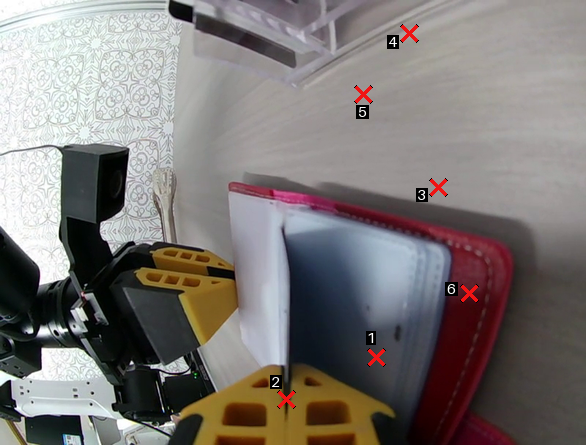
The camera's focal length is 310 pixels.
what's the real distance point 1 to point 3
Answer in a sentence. I get 1.8 inches.
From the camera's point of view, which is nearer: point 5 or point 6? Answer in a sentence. Point 6 is closest.
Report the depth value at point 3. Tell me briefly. 2.5 inches.
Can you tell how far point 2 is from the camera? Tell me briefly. Close to 2.7 inches.
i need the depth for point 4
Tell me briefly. About 2.4 inches from the camera.
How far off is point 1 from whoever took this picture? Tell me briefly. Close to 2.9 inches.
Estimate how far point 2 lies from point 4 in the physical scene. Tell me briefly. Around 3.9 inches.
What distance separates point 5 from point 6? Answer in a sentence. It's about 2.4 inches.
